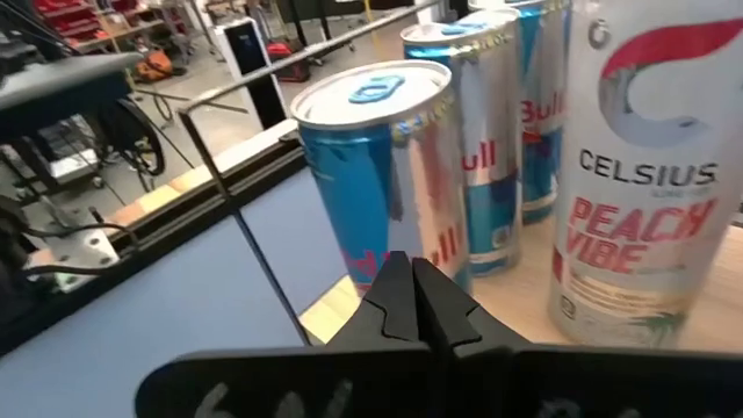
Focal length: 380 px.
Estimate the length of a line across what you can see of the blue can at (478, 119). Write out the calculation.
Actual span: about 13.2 cm
Endpoints: (459, 22), (507, 265)
Span in pixels = sqrt((507 - 459)^2 + (265 - 22)^2) = 248 px
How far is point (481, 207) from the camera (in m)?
0.191
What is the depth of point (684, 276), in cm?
13.2
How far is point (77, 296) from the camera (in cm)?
34.5
